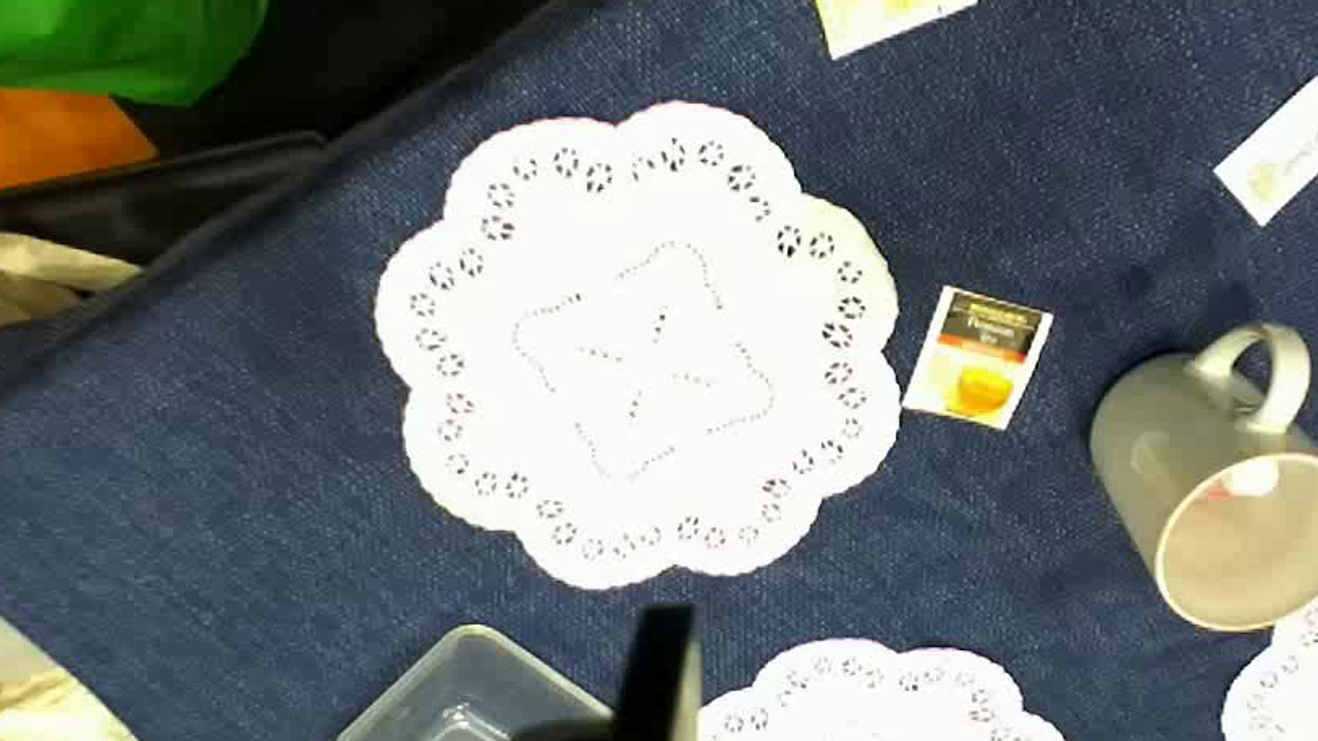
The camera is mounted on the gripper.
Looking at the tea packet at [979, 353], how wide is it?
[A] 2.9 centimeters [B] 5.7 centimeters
B

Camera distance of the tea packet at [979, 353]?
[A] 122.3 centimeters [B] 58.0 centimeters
B

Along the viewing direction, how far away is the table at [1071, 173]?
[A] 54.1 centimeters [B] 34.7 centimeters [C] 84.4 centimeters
A

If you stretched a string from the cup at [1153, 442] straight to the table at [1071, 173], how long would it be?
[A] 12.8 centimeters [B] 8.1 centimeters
A

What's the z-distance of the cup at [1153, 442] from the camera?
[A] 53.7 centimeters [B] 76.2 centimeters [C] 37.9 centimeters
A

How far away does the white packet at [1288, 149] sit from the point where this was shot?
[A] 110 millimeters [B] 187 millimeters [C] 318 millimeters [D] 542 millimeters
D

